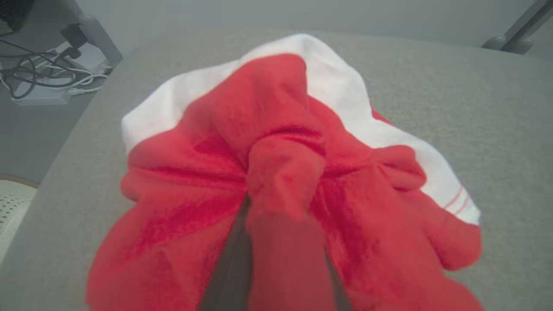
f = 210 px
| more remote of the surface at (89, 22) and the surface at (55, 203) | the surface at (89, 22) |
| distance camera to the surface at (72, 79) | 64.8cm |
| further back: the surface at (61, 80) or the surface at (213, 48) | the surface at (61, 80) |
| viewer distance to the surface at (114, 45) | 50.4cm |
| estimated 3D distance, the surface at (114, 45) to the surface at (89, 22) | 6.3cm |
